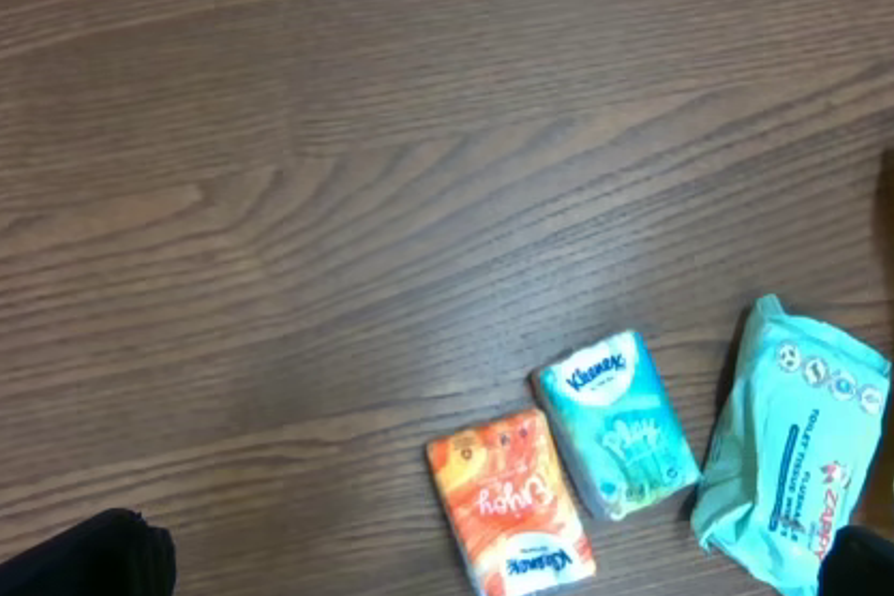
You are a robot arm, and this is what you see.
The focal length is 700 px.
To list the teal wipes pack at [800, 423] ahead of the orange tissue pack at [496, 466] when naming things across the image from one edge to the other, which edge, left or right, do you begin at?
right
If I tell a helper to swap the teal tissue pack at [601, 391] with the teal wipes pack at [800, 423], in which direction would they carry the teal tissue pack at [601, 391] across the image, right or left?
right
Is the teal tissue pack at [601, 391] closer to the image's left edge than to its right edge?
no
